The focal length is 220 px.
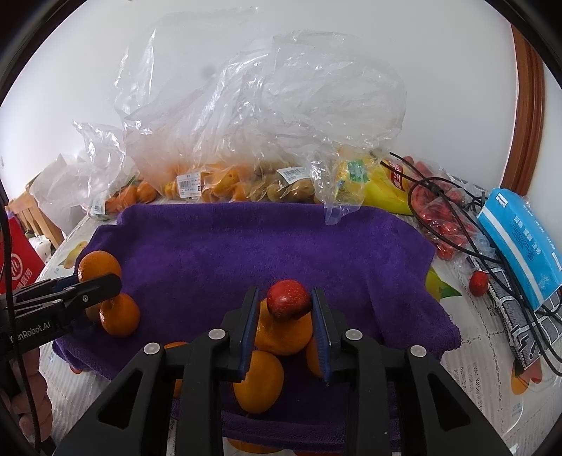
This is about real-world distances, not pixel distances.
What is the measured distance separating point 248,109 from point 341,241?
0.553 ft

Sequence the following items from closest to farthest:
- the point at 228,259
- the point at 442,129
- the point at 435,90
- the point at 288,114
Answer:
the point at 288,114
the point at 228,259
the point at 435,90
the point at 442,129

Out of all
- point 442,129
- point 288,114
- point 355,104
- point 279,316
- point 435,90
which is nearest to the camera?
point 279,316

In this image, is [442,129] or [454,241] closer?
[454,241]

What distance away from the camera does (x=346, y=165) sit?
25.5 cm

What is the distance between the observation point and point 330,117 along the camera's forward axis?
0.17 meters

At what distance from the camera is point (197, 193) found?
0.30 m

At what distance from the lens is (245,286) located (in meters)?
0.19

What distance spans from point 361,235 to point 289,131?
127 millimetres

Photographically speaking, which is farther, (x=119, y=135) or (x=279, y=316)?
(x=119, y=135)

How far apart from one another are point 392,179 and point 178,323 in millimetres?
310

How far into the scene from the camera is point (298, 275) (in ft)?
0.65

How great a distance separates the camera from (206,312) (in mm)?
171

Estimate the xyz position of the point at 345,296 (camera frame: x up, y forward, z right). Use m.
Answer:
(-0.049, 0.176, 0.051)

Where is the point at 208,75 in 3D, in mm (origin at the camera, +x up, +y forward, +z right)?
(169, 166, -79)

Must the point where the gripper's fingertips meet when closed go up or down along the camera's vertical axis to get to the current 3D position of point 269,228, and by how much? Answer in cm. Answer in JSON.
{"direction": "up", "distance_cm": 4.8}

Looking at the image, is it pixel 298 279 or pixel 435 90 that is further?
pixel 435 90

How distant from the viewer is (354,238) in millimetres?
215

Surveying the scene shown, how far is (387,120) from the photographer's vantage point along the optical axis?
5.58 inches

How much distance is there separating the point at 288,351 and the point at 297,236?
134mm

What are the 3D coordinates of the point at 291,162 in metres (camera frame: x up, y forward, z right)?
(0.100, 0.273, 0.009)

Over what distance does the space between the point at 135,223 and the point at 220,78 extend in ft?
0.69

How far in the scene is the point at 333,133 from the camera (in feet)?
0.61

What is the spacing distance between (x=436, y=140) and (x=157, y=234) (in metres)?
0.49

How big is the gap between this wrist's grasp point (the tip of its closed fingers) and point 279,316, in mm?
22

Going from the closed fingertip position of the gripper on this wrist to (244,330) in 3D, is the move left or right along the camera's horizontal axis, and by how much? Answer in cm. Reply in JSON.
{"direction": "left", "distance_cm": 1.7}

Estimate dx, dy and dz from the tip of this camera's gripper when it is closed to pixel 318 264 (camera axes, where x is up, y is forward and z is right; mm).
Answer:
(12, 77, 31)
